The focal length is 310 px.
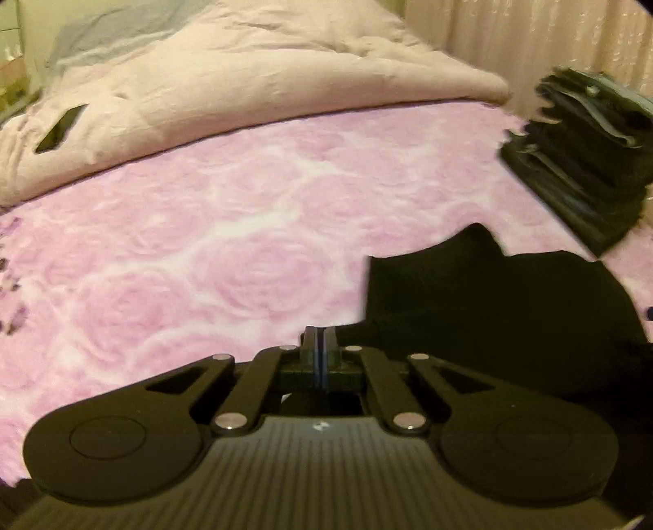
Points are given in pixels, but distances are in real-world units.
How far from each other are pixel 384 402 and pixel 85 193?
0.547 meters

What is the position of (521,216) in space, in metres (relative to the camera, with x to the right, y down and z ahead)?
(0.295, -0.075, 0.391)

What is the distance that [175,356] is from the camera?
0.759 ft

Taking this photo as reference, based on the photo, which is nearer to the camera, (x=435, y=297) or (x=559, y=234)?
(x=435, y=297)

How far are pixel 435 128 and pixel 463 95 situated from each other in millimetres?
263

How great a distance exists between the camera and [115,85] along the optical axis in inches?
18.32

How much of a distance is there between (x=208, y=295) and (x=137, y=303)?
0.256 ft

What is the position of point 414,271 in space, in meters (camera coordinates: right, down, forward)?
(0.089, 0.006, 0.303)

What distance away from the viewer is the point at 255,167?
0.425m

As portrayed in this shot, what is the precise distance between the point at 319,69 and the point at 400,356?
22.28 inches

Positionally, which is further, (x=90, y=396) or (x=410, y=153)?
(x=410, y=153)

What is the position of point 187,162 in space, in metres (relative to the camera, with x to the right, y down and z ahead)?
(-0.223, -0.165, 0.434)

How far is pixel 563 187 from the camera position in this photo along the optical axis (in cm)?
37.4

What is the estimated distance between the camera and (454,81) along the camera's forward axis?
2.129 ft

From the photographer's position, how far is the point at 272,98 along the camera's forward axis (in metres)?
0.508

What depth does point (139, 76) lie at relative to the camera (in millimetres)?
469

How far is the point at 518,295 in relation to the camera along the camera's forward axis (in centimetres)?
29.1

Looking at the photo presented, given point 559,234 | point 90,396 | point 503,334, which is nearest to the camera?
point 90,396

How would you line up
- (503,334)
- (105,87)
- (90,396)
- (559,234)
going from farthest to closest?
(105,87), (559,234), (503,334), (90,396)

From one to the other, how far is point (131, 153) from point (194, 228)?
259mm

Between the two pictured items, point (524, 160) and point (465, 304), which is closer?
point (465, 304)

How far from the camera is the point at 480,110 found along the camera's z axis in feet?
2.276

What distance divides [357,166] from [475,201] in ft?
0.604
